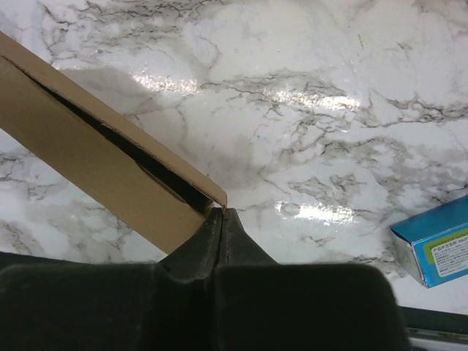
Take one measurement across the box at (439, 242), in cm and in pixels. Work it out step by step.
Actual span ≈ 6.2 cm
Opposite edges: (427, 212), (453, 278)
Apparent span = √((453 - 427)² + (278 - 212)²) = 71 px
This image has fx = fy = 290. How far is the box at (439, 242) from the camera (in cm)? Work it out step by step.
Distance = focal length × actual span / apparent span = 290 × 6.2 / 71 = 25.3 cm
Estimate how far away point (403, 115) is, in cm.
27.1
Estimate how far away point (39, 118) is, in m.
0.148
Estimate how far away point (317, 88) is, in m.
0.268
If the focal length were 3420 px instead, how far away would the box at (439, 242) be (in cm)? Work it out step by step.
Distance = focal length × actual span / apparent span = 3420 × 6.2 / 71 = 298.6 cm
